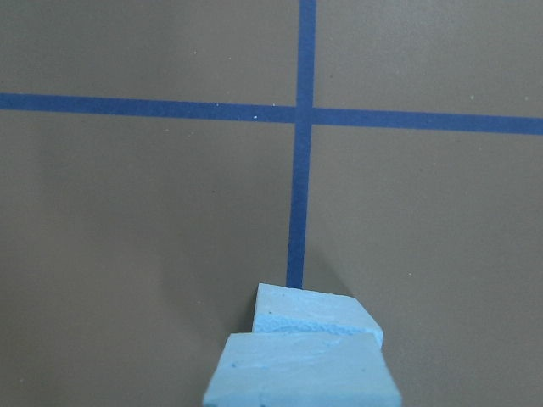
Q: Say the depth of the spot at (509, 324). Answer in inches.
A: Maybe 9.3 inches.
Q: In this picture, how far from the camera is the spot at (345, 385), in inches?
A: That's 4.7 inches.
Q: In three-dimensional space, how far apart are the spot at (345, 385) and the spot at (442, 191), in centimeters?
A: Just about 15.3 centimeters.
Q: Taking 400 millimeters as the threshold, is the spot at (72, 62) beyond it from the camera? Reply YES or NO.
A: NO
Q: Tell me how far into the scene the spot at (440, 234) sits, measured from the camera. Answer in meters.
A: Around 0.235 meters.
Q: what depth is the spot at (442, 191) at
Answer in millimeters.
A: Somewhere near 235 millimeters.
